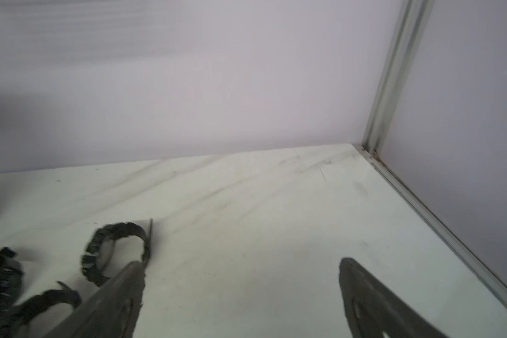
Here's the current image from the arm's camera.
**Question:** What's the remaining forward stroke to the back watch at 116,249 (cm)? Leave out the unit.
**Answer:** 14.0

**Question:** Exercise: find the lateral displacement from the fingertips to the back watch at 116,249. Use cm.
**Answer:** 17.3 to the left

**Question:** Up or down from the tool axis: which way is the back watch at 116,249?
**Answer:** down

